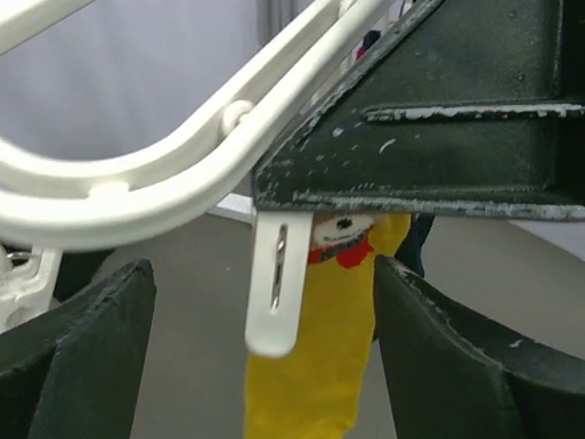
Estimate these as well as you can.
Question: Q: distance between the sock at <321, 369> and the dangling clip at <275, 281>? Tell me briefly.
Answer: Around 19.0 centimetres, point to point.

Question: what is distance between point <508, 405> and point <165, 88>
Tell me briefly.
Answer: That's roughly 76.5 centimetres.

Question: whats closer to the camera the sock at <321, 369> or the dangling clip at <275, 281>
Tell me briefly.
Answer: The dangling clip is closer to the camera.

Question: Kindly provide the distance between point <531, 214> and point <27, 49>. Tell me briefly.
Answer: Looks like 63.2 centimetres.

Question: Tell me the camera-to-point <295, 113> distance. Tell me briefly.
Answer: That's 14.1 centimetres.

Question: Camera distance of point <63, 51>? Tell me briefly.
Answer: Point <63, 51> sits about 62.5 centimetres away.

